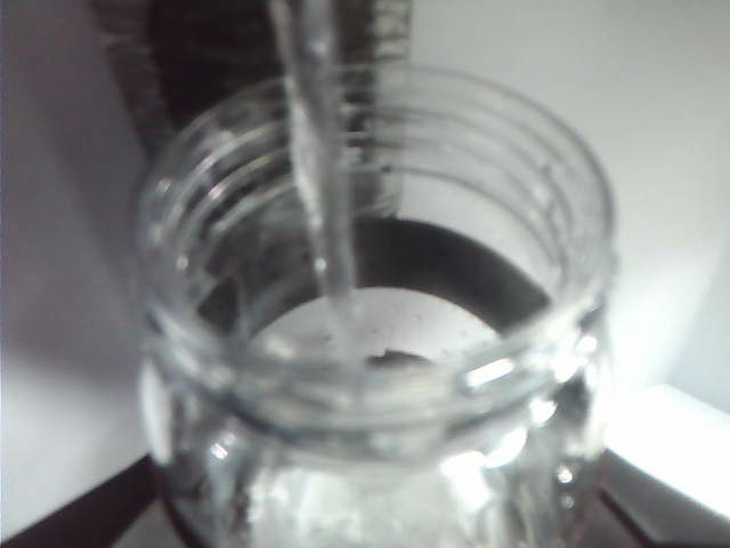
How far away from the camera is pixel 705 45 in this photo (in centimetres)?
14.6

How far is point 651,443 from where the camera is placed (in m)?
0.209

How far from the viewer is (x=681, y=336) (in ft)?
0.720

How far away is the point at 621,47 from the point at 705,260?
3.97 inches

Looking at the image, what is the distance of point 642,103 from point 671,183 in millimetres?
34

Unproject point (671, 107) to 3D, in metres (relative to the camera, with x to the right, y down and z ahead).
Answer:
(0.088, -0.050, 0.154)

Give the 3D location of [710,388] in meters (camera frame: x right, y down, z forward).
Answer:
(0.143, 0.048, 0.222)

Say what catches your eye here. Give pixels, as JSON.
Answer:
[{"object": "thin water stream", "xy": [325, 171]}]

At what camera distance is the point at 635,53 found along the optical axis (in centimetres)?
14.1

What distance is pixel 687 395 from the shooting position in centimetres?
22.9

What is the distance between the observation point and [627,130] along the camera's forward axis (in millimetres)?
155

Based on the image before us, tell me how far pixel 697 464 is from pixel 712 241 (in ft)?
0.283

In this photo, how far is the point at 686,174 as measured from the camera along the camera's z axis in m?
0.170

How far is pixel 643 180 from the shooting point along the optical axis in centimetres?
16.7
